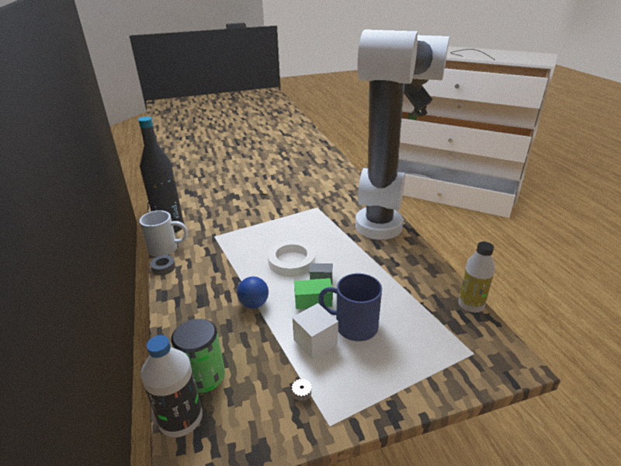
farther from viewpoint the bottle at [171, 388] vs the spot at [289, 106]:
The spot at [289, 106].
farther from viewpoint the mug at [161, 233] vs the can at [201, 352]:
The mug.
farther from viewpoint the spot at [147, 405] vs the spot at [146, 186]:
The spot at [147, 405].
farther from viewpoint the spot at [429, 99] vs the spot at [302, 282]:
The spot at [429, 99].
